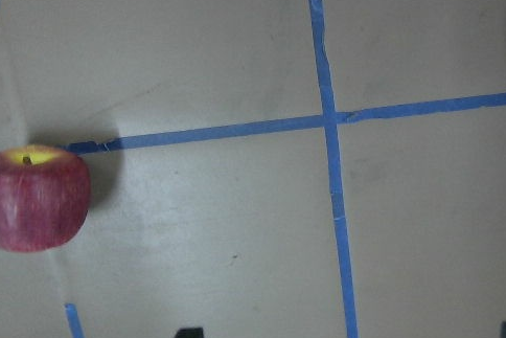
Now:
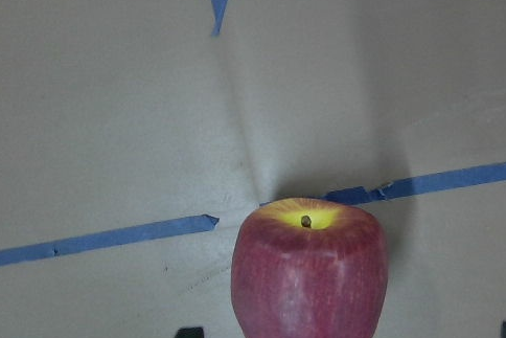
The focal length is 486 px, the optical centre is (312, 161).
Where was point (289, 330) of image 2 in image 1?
[5, 222]
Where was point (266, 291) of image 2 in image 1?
out of view
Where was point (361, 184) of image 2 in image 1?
[92, 140]
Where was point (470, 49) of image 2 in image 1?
[160, 56]
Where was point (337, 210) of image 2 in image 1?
[56, 154]
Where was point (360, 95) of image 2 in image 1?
[89, 79]
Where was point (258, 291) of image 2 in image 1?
out of view
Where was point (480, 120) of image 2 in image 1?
[168, 103]
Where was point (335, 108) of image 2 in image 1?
[73, 86]
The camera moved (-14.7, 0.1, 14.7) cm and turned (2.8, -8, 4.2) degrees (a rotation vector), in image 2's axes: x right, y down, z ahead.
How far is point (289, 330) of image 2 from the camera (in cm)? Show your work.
In image 1: (5, 222)
Lens distortion: small
With the camera's turn undone = (5, 222) rotated by (-2.8, 8, -4.2) degrees = (96, 260)
Shift in x = 96 − 289 = -193 px
Pixels from centre = 96 − 312 = -216 px
Depth = (focal length × move right − pixels from centre × move ahead) ÷ shift = (486 × (-14.7) − (-216) × 14.7) ÷ (-193) = (-7144.2 − (-3175.2)) ÷ (-193) = -3969 ÷ (-193) = 20.6 cm
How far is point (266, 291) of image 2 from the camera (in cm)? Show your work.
In image 1: out of view, so can't triangulate
Estimated depth ≈ 20.4 cm
